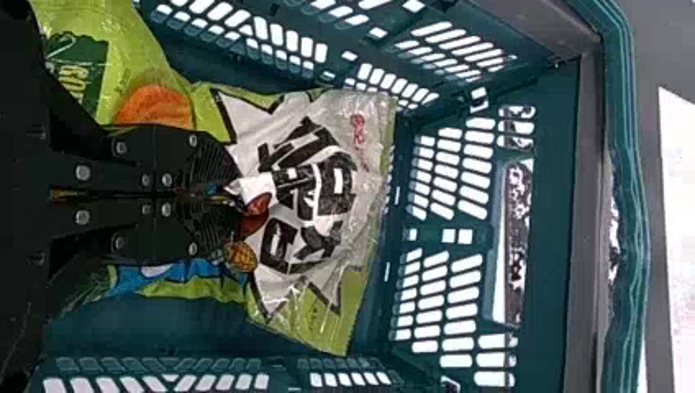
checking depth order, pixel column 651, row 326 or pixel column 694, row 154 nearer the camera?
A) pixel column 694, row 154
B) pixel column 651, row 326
B
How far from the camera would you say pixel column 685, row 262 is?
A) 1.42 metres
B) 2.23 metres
B
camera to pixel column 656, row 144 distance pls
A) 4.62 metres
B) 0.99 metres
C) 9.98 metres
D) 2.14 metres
D
